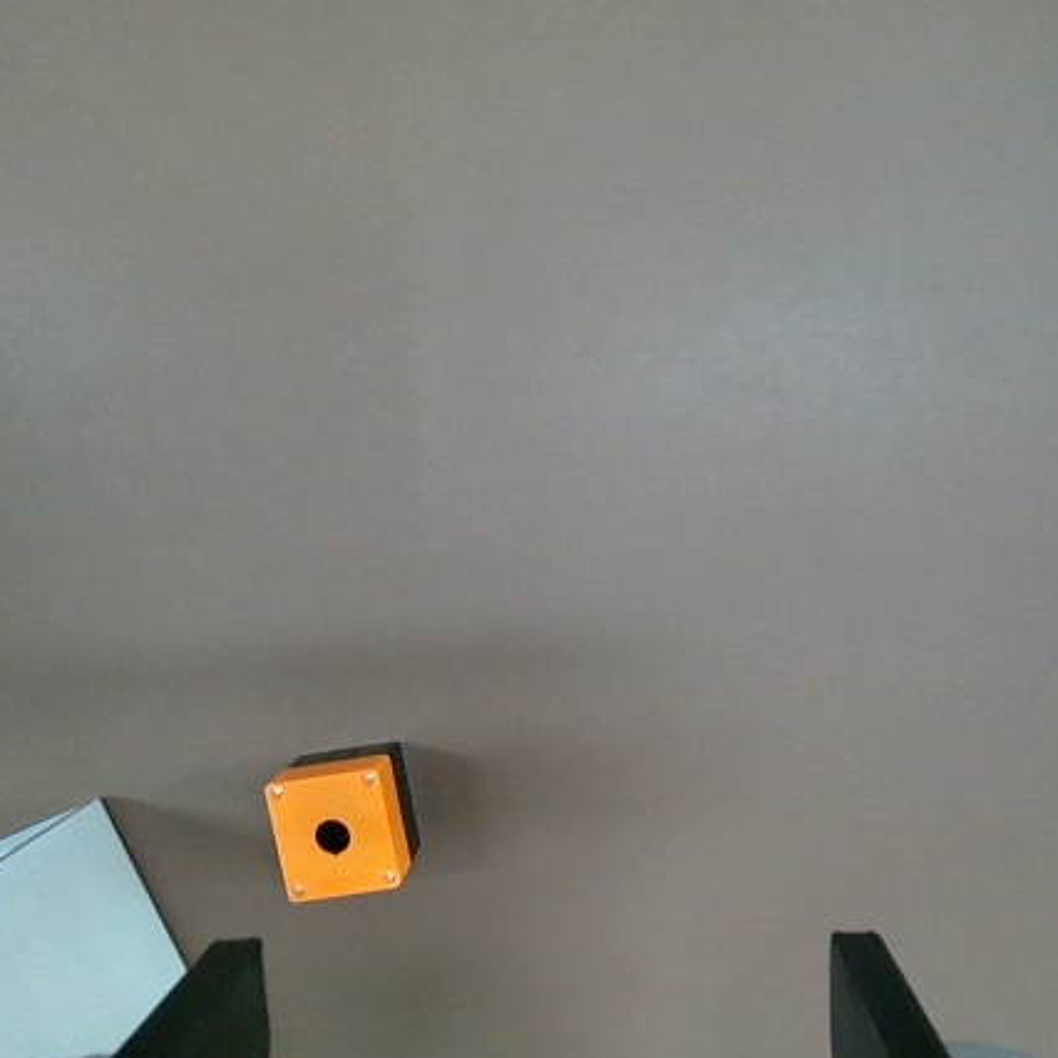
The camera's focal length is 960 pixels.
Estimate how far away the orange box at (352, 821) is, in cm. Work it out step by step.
Actual size ~ 8.4 cm
Endpoints: (274, 835), (411, 812)
Size in pixels = sqrt((411 - 274)**2 + (835 - 812)**2) = 139 px
Depth = focal length * actual size / size in pixels = 960 * 8.4 / 139 = 58.0 cm
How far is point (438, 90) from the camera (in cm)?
58.7
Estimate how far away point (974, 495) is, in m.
0.61
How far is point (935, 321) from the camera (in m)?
0.60
